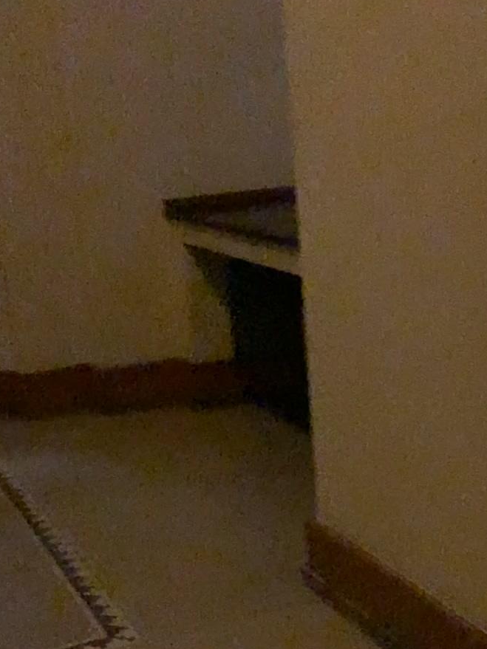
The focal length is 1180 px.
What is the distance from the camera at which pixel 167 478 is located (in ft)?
14.7

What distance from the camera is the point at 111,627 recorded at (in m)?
3.27

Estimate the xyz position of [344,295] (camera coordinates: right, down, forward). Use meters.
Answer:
(0.26, -0.07, 3.10)

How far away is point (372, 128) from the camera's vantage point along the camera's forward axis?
2834 mm

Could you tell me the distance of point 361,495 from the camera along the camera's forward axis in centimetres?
320

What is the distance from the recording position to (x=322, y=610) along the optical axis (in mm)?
3280

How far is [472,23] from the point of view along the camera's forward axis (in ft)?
7.79

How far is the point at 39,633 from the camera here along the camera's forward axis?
3277mm

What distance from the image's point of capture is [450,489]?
8.91ft

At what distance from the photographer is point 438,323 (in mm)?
2648
